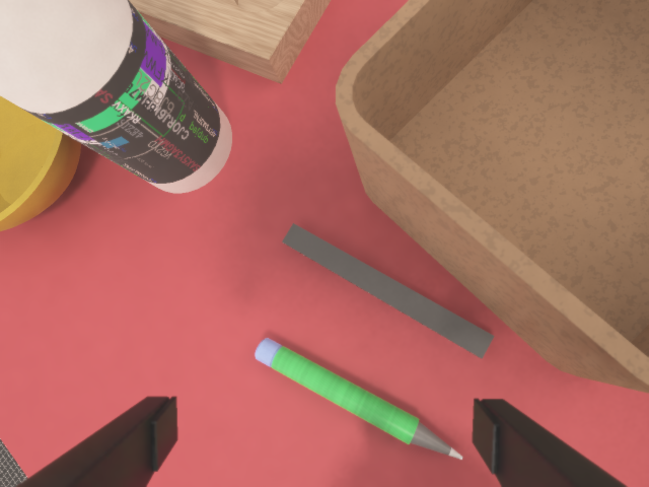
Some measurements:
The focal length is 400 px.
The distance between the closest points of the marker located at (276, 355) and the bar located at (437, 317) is 4 cm.
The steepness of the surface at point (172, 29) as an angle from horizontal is 90°.
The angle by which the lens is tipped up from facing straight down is 18°.
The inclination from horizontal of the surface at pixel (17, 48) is 60°.
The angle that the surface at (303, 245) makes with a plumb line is 90°.
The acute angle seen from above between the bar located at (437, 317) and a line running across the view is 32°.
